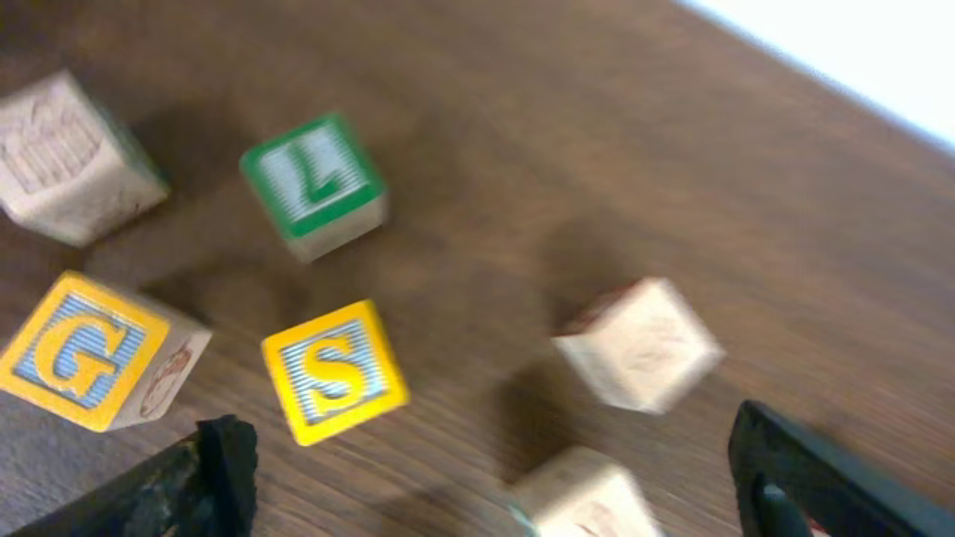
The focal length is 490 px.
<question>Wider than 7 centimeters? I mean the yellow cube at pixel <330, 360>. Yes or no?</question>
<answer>no</answer>
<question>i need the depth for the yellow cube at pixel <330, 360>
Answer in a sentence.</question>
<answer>From the lens, the yellow cube at pixel <330, 360> is about 13.2 centimeters away.</answer>
